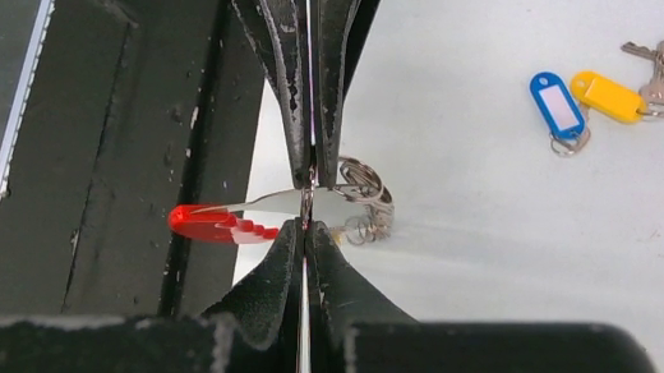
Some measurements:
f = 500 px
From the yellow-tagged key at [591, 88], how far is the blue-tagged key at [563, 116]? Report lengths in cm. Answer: 2.8 centimetres.
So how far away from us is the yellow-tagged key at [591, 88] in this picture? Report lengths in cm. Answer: 32.4 centimetres.
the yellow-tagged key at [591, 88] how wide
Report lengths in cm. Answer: 2.1 centimetres.
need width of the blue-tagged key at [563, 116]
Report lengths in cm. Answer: 2.2 centimetres.
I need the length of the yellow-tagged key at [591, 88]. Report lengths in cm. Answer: 4.8 centimetres.
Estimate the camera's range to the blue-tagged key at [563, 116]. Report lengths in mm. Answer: 321 millimetres.
